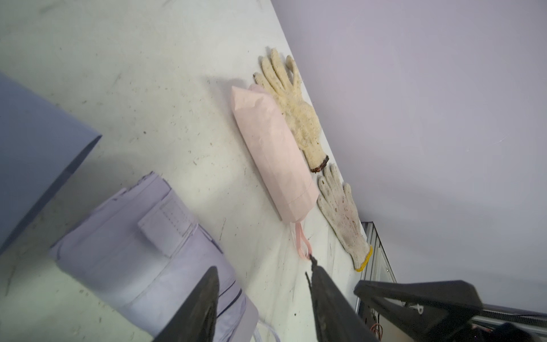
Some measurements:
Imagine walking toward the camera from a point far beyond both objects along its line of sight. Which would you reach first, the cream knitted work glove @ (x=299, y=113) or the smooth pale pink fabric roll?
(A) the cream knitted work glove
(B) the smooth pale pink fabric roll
(A) the cream knitted work glove
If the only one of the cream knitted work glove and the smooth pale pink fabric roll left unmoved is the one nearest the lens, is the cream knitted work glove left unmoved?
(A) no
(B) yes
(A) no
